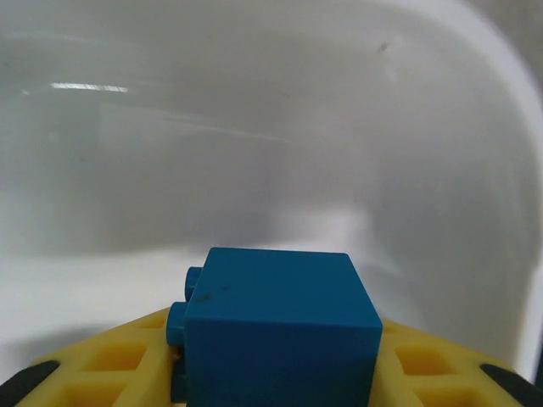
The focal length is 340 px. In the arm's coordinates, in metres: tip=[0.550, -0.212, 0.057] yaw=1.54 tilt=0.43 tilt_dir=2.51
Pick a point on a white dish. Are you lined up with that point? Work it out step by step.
White dish: pixel (255, 127)
Going straight down, the gripper lands at: (268, 328)
Error right in the image ≈ 0.002 m
Error up in the image ≈ 0.059 m
Image right, in the arm's axes = (cos(yaw), sin(yaw)) = (cos(1.54), sin(1.54)) = (0.031, 1.000)
Image up, in the arm's axes = (-sin(yaw), cos(yaw)) = (-1.000, 0.031)
Move = error right × image right + error up × image up = 0.002 × (0.031, 1.000) + 0.059 × (-1.000, 0.031) = (-0.059, 0.004) m
Target = tip + move = (0.550, -0.212) + (-0.059, 0.004) = (0.491, -0.208) m
Distance to move = √((-0.059)² + 0.004²) = 0.059 m
Lined up (within 0.02 m)? 0.059 ≥ 0.02, so no
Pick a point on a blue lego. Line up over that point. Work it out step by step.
Blue lego: pixel (281, 327)
Going straight down, the gripper lands at: (268, 328)
Error right in the image ≈ -0.005 m (as if seen from straight overhead; perspective puts the point's pixel right of the landing spot)
Error up in the image ≈ 0.015 m
Image right, in the arm's axes = (cos(yaw), sin(yaw)) = (cos(1.54), sin(1.54)) = (0.031, 1.000)
Image up, in the arm's axes = (-sin(yaw), cos(yaw)) = (-1.000, 0.031)
Move = error right × image right + error up × image up = -0.005 × (0.031, 1.000) + 0.015 × (-1.000, 0.031) = (-0.015, -0.005) m
Target = tip + move = (0.550, -0.212) + (-0.015, -0.005) = (0.535, -0.217) m
Distance to move = √((-0.015)² + (-0.005)²) = 0.016 m
Already lined up (within 0.02 m)? 0.016 < 0.02, so yes
